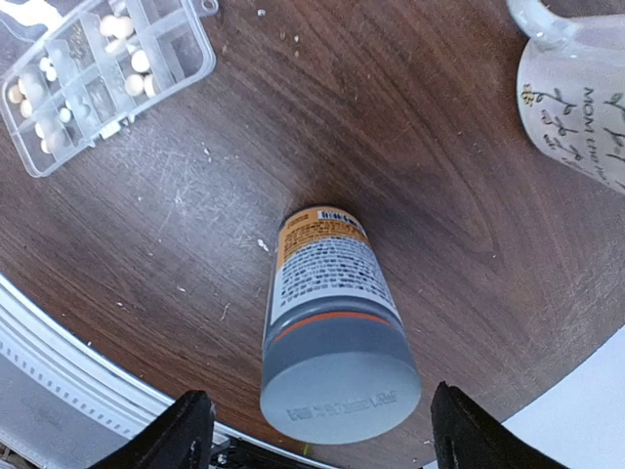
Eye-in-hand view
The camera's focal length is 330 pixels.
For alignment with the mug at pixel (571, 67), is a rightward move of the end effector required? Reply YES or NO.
YES
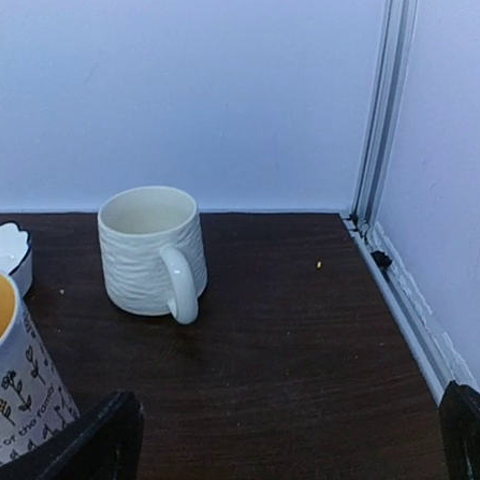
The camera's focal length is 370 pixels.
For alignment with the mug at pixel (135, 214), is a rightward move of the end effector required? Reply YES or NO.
NO
